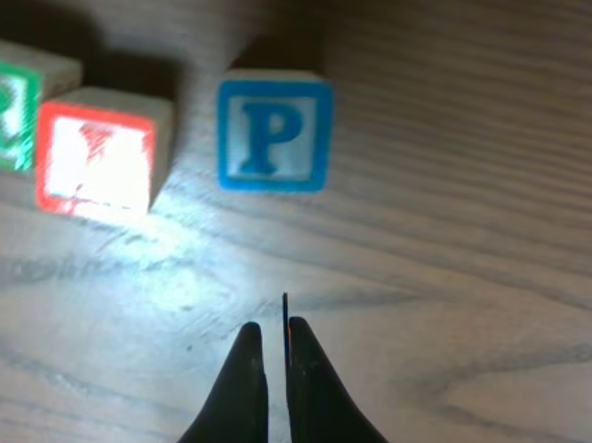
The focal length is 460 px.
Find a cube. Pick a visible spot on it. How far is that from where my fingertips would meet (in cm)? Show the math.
Where the fingertips would meet: pixel (262, 361), depth ≈ 9.5 cm
Cube: pixel (275, 103), depth ≈ 11.6 cm
Forward = object depth - fingertip depth = 11.6 - 9.5 = 2.1 cm
Right of the fingertips ≈ 0.3 cm
Down from the fingertips ≈ -5.8 cm
Straight-line distance = sqrt(forward^2 + right^2 + down^2) = sqrt(2.1^2 + 0.3^2 + (-5.8)^2) = 6.2 cm
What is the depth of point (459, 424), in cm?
19.6
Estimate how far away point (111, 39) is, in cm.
13.8
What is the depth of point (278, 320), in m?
0.175
